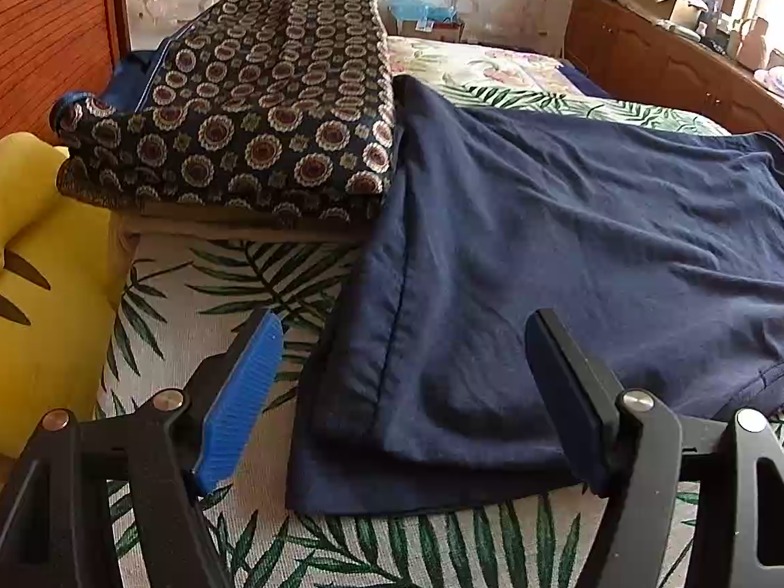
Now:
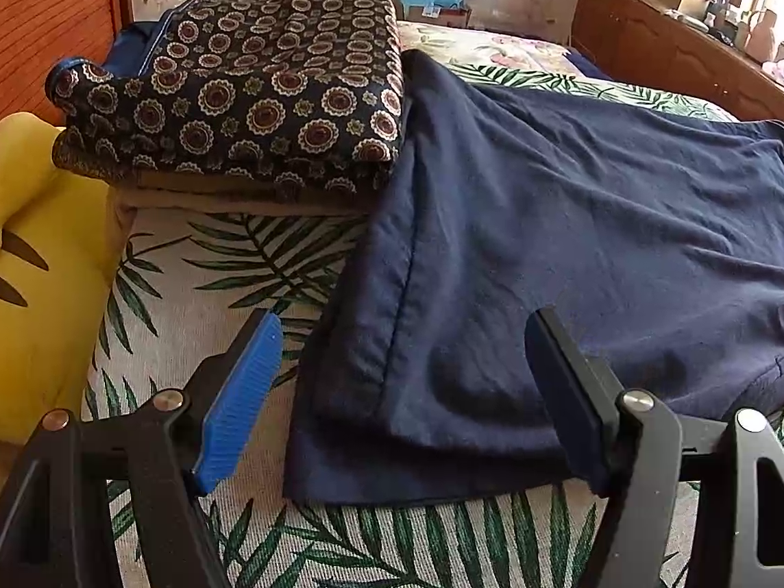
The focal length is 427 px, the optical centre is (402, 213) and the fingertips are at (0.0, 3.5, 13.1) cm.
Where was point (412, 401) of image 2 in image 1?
[404, 420]
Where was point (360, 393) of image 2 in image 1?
[356, 413]
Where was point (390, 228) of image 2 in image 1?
[383, 257]
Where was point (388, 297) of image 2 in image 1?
[381, 323]
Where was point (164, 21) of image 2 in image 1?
[162, 50]
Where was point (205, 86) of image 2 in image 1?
[204, 122]
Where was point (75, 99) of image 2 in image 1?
[79, 133]
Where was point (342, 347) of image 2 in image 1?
[338, 371]
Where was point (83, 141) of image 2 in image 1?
[87, 171]
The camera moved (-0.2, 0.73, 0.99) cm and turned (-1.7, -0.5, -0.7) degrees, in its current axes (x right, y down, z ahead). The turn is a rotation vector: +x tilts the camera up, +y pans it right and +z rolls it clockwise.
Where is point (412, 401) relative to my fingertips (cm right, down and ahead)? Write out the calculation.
Same point in image 1: (404, 420)
Lens distortion: too large to triangulate
Depth by eye ≈ 13.9 cm
Right of the camera ≈ 0.4 cm
Down from the camera ≈ 6.6 cm
Offset = (right, down, depth) - fingertips = (0.4, 6.6, 13.9) - (0.0, 3.5, 13.1) = (0.4, 3.1, 0.8) cm
Between the fingers? no
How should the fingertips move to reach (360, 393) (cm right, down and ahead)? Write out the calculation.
Same point in image 1: (356, 413)
Lens distortion: too large to triangulate
Depth by eye ≈ 13.5 cm
Right of the camera ≈ -1.4 cm
Down from the camera ≈ 6.1 cm
Offset = (right, down, depth) - fingertips = (-1.4, 6.1, 13.5) - (0.0, 3.5, 13.1) = (-1.4, 2.6, 0.4) cm
Between the fingers? no
